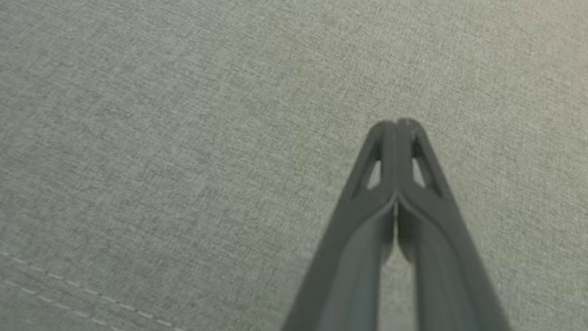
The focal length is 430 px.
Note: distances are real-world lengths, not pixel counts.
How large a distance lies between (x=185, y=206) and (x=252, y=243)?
2.8 cm

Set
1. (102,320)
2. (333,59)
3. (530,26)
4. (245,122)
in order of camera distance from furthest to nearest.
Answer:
(530,26) → (333,59) → (245,122) → (102,320)

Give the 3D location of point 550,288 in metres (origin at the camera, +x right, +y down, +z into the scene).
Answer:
(0.107, 0.053, 0.171)

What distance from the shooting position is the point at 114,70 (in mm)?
187

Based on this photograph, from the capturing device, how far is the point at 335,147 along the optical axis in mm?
185

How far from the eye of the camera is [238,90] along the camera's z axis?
191 mm

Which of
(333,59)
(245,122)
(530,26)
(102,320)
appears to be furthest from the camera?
(530,26)

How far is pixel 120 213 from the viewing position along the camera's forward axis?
16.7 centimetres

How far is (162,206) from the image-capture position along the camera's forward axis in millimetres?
168

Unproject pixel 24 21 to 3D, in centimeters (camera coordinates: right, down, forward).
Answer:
(-11.1, -6.0, 19.3)

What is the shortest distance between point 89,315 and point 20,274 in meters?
0.026

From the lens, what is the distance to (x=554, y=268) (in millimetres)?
174

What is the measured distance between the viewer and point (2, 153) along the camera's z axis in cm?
17.0

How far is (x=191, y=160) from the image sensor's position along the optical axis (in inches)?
6.91

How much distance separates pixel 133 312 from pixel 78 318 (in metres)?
0.017

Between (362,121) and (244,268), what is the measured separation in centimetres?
7.8

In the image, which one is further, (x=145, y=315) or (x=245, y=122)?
(x=245, y=122)

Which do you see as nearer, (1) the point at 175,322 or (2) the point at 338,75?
(1) the point at 175,322

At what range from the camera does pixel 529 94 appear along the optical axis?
0.710 feet

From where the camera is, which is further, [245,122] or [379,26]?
[379,26]

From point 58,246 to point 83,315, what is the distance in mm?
24

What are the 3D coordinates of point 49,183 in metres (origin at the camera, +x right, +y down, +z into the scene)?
(-0.083, 0.005, 0.168)
